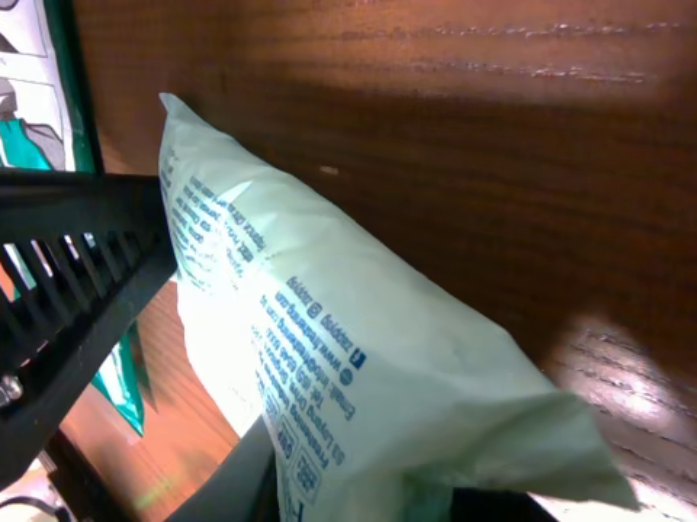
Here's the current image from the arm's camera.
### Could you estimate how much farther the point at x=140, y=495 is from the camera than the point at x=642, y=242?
0.264 m.

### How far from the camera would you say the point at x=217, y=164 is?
0.109 m.

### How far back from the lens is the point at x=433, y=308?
0.079 m.

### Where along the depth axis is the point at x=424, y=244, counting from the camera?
0.089 m.

